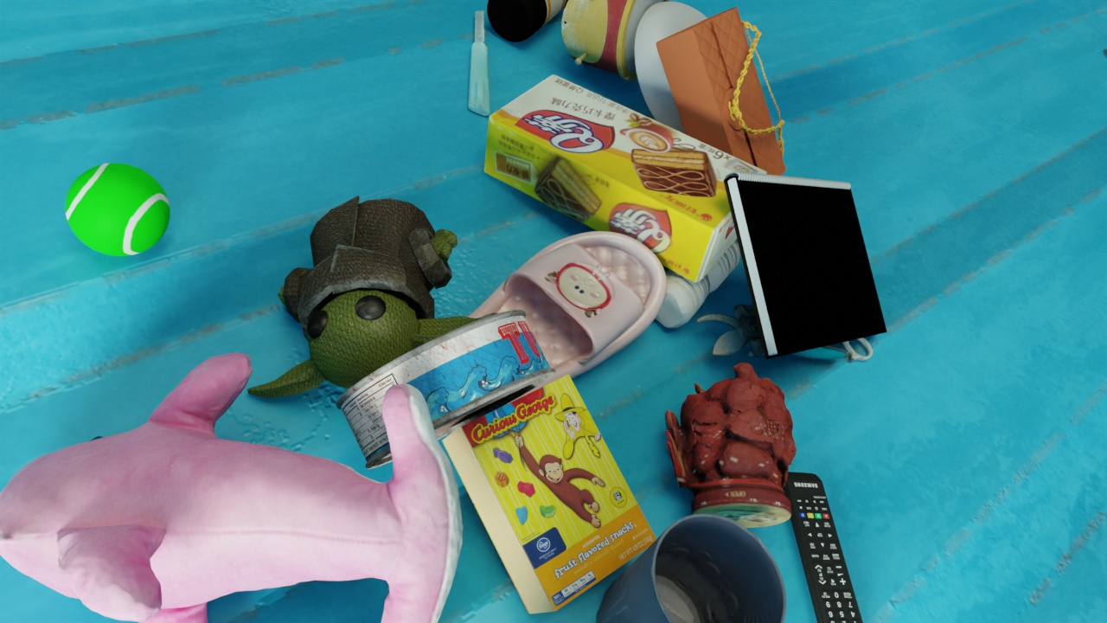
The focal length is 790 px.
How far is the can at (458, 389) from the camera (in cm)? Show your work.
Opposite edges: (351, 431), (535, 339)
Real size ≈ 12.9 cm
Apparent size = √((535 - 351)² + (431 - 339)²) = 206 px
Distance = focal length × real size / apparent size = 790 × 12.9 / 206 = 49.5 cm
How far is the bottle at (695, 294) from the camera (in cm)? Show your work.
Opposite edges: (737, 241), (663, 327)
Real size ≈ 10.2 cm
Apparent size = √((737 - 663)² + (327 - 241)²) = 113 px
Distance = focal length × real size / apparent size = 790 × 10.2 / 113 = 71.3 cm
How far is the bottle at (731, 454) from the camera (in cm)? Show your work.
Opposite edges: (742, 362), (743, 526)
Real size ≈ 12.2 cm
Apparent size = √((743 - 742)² + (526 - 362)²) = 164 px
Distance = focal length × real size / apparent size = 790 × 12.2 / 164 = 58.8 cm
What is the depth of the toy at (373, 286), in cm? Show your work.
Opposite edges: (247, 391), (448, 282)
Real size ≈ 16.1 cm
Apparent size = √((448 - 247)² + (391 - 282)²) = 229 px
Distance = focal length × real size / apparent size = 790 × 16.1 / 229 = 55.5 cm
